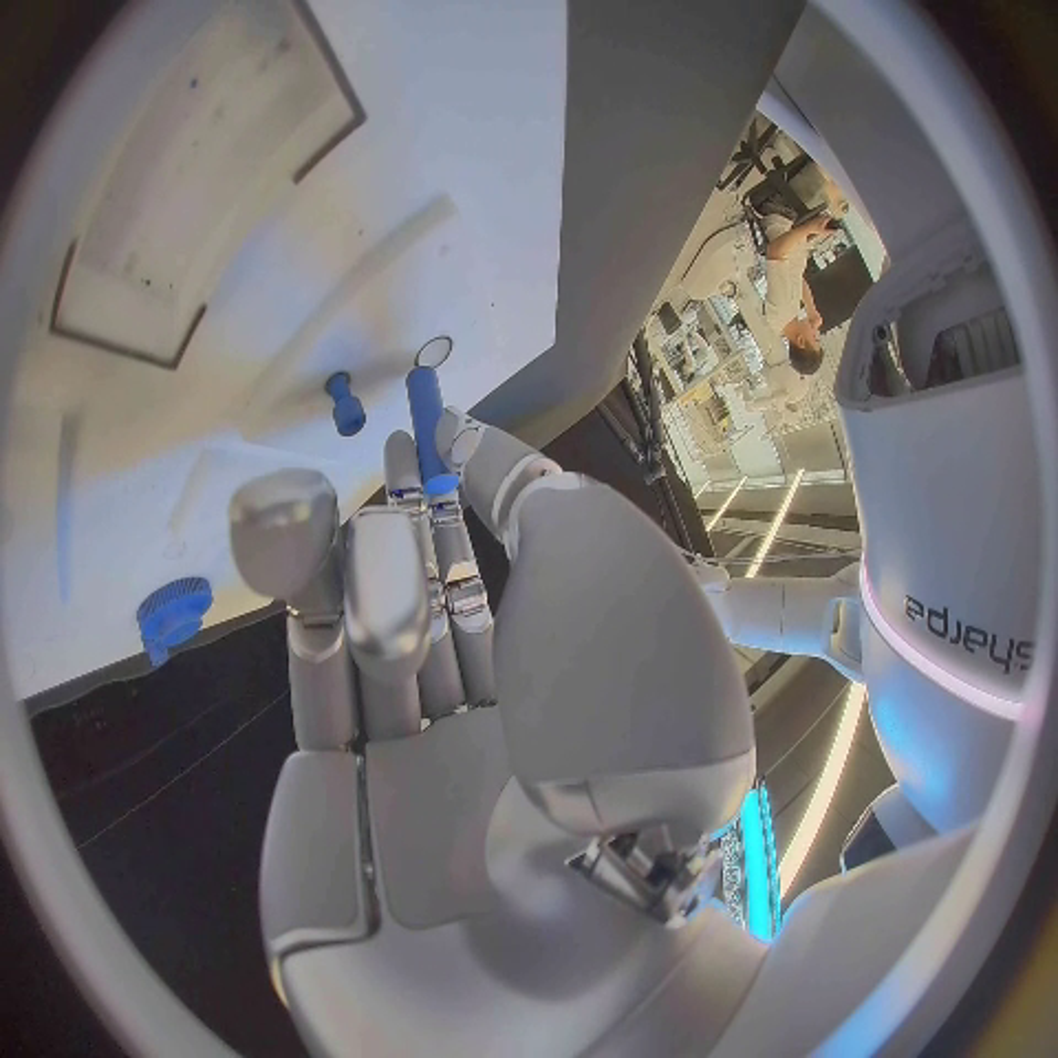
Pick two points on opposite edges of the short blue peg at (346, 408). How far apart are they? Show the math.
Physical size ~ 2.4 cm
Edge pixels: (337, 374), (354, 436)
Apparent size = sqrt((354 - 337)**2 + (436 - 374)**2) = 64 px
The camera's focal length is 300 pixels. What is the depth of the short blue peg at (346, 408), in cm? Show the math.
Distance = focal length * physical size / apparent size = 300 * 2.4 / 64 = 11.2 cm
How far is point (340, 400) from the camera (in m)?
0.105
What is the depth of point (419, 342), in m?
0.130
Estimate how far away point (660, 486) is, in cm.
66.9
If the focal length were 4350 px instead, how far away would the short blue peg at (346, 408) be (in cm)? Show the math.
Distance = focal length * physical size / apparent size = 4350 * 2.4 / 64 = 163.1 cm
